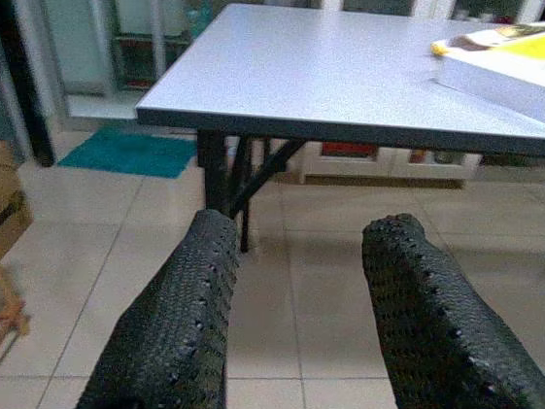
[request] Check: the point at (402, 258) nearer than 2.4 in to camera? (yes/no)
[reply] no
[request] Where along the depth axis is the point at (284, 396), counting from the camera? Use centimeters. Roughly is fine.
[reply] 88 cm
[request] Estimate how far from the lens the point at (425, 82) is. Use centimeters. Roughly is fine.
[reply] 47 cm
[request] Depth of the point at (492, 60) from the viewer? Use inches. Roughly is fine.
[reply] 17 in
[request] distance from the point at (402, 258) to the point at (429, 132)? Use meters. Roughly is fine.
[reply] 0.31 m
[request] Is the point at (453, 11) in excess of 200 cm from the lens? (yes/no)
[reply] no
